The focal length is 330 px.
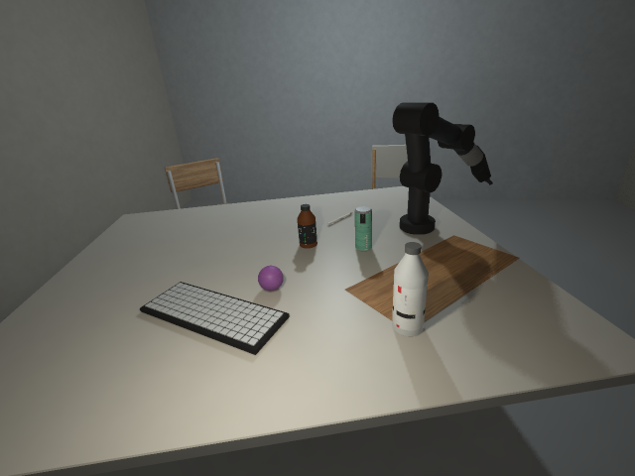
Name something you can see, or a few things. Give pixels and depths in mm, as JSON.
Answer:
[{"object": "bottle", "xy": [307, 227], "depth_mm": 1047}, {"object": "can", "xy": [363, 228], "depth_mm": 998}, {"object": "ball", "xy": [270, 278], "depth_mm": 832}]

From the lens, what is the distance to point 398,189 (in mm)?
1574

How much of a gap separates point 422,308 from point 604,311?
203.5 cm

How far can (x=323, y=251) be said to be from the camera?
1.054 metres

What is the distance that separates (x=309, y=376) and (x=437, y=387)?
0.744ft

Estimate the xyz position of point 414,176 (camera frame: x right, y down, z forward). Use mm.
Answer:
(310, -199, 1055)

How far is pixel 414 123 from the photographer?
3.089 ft

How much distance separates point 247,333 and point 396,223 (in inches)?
28.55

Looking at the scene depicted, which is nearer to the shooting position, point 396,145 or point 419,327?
point 419,327

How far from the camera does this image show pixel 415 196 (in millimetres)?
1090

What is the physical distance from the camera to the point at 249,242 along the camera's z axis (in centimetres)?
115.0

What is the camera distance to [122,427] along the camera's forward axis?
1.769ft

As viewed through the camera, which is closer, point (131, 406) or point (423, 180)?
point (131, 406)

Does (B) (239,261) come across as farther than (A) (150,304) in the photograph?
Yes

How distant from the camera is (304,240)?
1.069 m

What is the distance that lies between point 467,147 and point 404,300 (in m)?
0.833

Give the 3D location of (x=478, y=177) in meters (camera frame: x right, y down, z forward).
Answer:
(0.634, -0.240, 1.292)

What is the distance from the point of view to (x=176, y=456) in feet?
1.667
